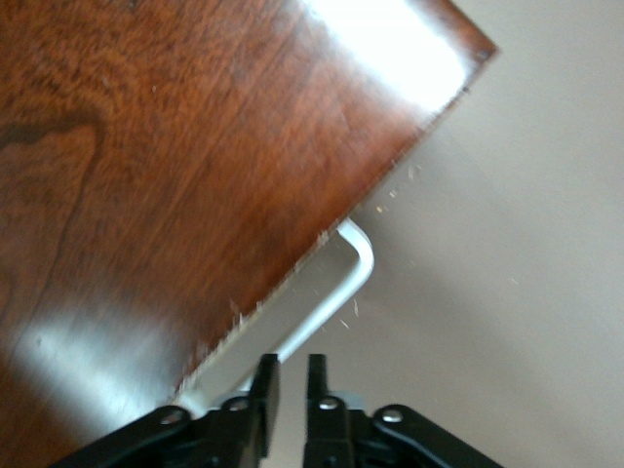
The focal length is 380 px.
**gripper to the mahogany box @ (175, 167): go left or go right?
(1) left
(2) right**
1

